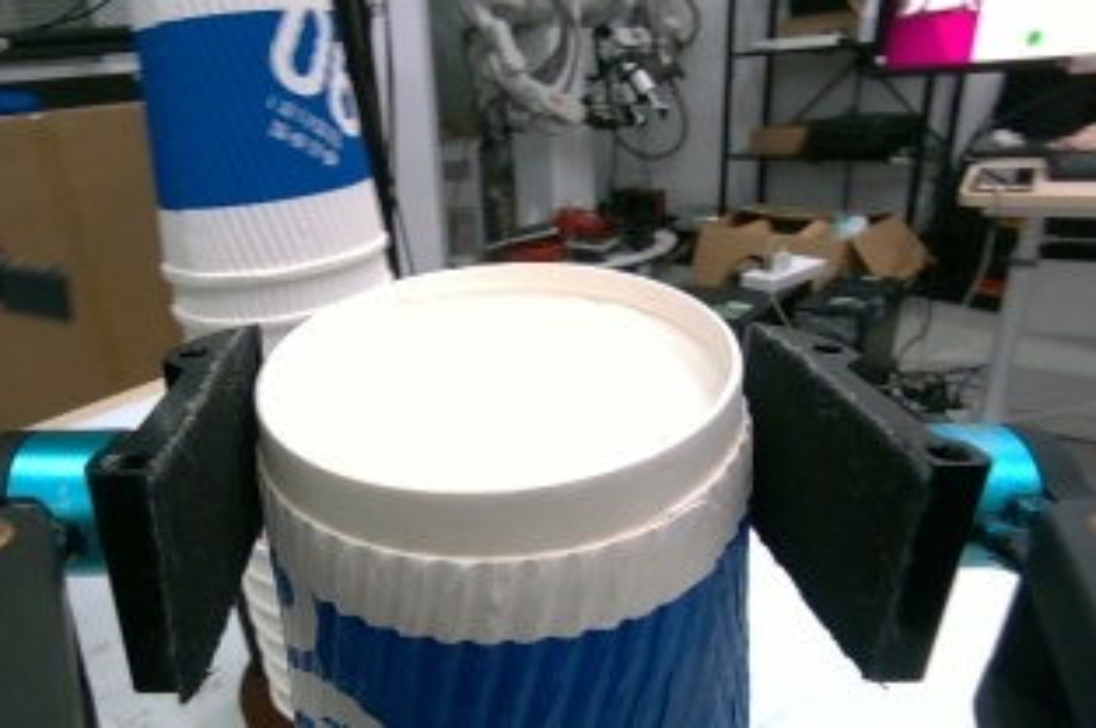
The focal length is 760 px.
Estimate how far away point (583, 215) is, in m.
3.112
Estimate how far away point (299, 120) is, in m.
0.230
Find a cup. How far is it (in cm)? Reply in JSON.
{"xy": [512, 579], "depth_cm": 7.1}
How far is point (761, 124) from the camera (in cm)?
326.7
